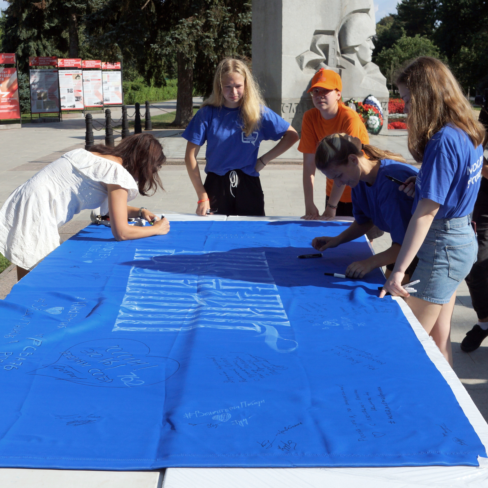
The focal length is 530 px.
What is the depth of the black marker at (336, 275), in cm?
269.3
